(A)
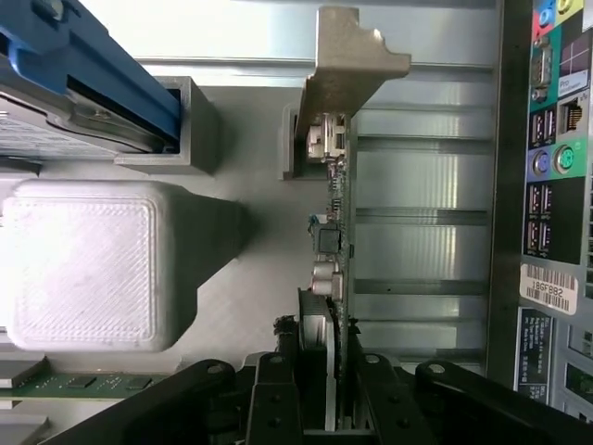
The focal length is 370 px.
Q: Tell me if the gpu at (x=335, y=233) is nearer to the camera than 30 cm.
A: Yes
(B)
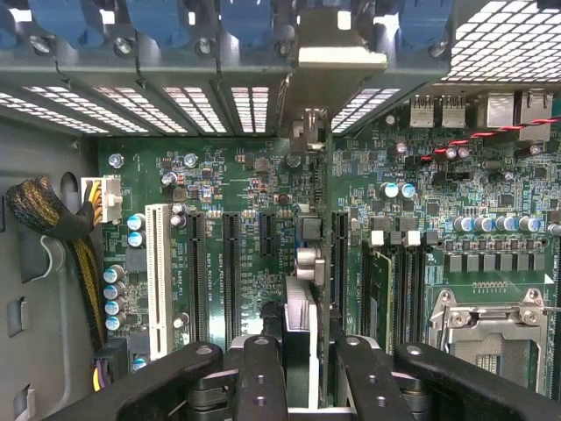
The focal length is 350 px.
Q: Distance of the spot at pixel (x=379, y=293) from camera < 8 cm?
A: No
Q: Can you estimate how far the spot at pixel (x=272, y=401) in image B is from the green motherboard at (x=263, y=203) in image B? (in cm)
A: Roughly 13.2 cm
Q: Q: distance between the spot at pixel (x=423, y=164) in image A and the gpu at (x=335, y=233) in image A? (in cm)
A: Roughly 9.4 cm
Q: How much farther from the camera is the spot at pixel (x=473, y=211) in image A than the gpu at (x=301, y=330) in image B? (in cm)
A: 8.3 cm
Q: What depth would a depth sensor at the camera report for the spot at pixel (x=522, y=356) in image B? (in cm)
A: Roughly 21.0 cm
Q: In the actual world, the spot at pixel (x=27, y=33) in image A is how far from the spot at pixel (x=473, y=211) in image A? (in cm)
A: Roughly 20.1 cm
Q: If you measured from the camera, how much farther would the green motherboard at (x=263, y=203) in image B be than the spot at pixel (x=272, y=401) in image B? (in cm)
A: Roughly 12.3 cm
